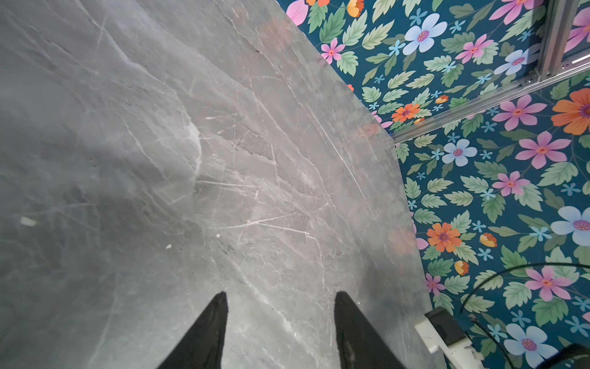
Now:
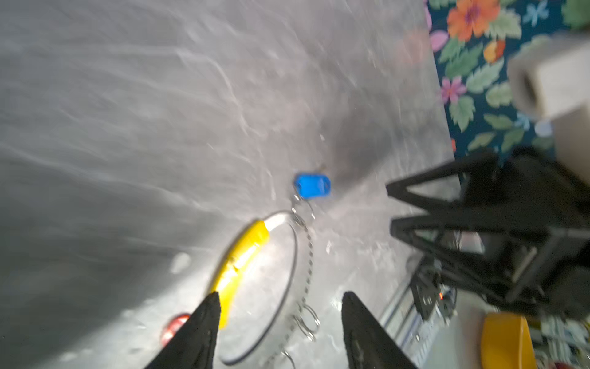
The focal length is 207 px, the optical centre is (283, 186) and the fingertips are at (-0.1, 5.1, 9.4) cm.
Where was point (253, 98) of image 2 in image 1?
[329, 266]
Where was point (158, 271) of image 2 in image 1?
out of view
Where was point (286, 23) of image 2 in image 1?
[347, 223]
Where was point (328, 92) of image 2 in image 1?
[363, 269]
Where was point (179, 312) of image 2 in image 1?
out of view
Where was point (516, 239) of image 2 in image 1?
out of view
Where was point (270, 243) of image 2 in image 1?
out of view
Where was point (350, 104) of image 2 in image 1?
[374, 280]
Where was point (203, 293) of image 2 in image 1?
out of view
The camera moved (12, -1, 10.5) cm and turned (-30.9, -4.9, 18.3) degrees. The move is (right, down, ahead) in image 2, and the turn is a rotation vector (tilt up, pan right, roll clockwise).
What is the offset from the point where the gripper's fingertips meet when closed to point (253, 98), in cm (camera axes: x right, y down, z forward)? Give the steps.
In image 1: (329, 266)
Lens distortion: small
With the camera's turn undone = (329, 266) rotated by (30.9, 4.9, -18.3) degrees = (351, 132)
Parallax in x = 351 - 253 = 98 px
Pixels from centre = 351 - 283 = 68 px
Depth = (focal length × move right - pixels from centre × move ahead) / parallax = (207 × 12 - 68 × 10.5) / 98 = (2484 - 714) / 98 = 1770 / 98 = 18.1 cm
Right of the camera ≈ -2.6 cm
Down from the camera ≈ -7.2 cm
Offset = (right, down, depth) - fingertips = (-2.6, -7.2, 18.1) - (-0.1, 5.1, 9.4) = (-2.5, -12.3, 8.7) cm
Between the fingers? no
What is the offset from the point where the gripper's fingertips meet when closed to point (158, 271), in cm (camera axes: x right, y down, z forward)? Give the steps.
In image 1: out of view, so can't triangulate
Depth by eye ≈ 13.3 cm
Right of the camera ≈ -8.0 cm
Down from the camera ≈ 5.1 cm
Offset = (right, down, depth) - fingertips = (-8.0, 5.1, 13.3) - (-0.1, 5.1, 9.4) = (-7.9, 0.0, 3.9) cm
Between the fingers? no
